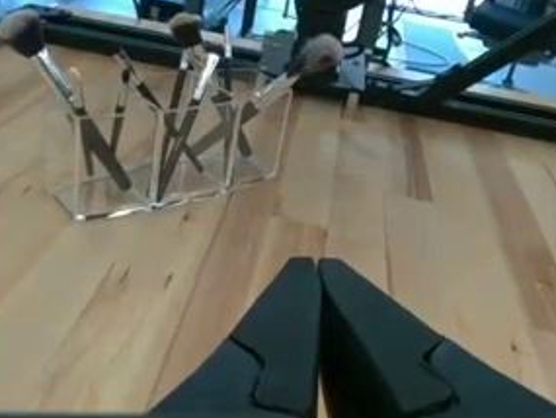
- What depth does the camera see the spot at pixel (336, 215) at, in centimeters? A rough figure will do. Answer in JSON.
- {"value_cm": 51}
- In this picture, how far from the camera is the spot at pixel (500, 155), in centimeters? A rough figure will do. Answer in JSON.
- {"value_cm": 68}
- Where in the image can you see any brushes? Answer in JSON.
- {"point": [190, 98]}
